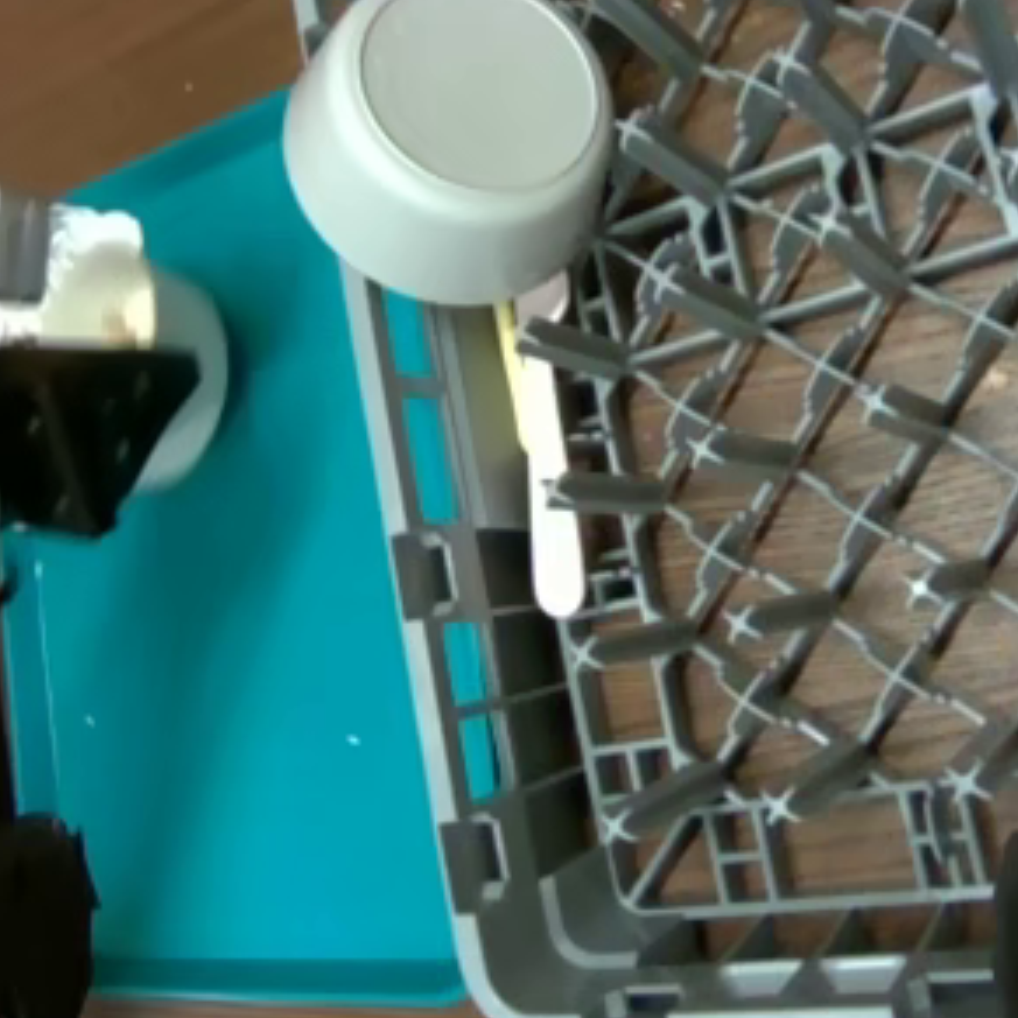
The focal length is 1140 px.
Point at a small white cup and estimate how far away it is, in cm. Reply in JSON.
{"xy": [453, 96], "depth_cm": 37.0}
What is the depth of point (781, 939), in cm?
39.8
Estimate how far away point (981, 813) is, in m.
0.373
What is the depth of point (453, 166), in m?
0.363
